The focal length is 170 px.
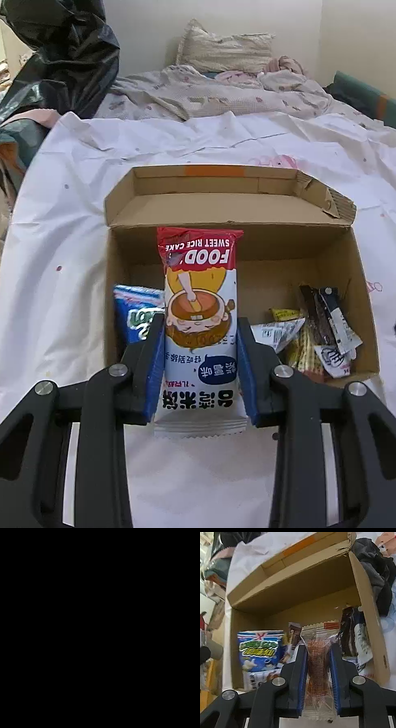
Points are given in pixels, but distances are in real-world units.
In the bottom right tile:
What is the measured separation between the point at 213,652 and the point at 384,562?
183.2 cm

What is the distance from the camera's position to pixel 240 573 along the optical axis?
60.4 centimetres

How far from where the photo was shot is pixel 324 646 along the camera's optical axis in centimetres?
11.8

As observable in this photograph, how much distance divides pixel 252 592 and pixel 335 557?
7.02 inches

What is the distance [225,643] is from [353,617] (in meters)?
0.475

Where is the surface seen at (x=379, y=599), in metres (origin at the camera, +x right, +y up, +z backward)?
(0.141, 0.050, -0.259)

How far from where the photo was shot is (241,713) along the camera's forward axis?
73 millimetres

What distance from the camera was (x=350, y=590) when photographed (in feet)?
0.965

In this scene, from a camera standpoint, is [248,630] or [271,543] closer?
[248,630]

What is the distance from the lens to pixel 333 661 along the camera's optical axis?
0.097 meters

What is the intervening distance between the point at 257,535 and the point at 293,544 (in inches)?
18.62

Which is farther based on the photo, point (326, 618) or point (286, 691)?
point (326, 618)

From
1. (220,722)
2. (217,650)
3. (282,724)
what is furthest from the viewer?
(217,650)

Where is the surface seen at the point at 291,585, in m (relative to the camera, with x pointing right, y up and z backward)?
(-0.012, 0.076, -0.281)

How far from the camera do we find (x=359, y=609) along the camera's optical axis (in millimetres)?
234

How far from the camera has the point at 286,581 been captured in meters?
0.266

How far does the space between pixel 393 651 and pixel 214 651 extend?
1.826m

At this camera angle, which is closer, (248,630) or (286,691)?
(286,691)

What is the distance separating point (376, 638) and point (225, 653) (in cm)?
50.9

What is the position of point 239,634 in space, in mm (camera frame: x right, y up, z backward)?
(-127, -12, -347)

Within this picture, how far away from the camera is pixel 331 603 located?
0.316m

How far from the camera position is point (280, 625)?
391 millimetres

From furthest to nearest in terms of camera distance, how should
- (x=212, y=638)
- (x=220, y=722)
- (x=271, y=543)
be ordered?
(x=212, y=638) > (x=271, y=543) > (x=220, y=722)
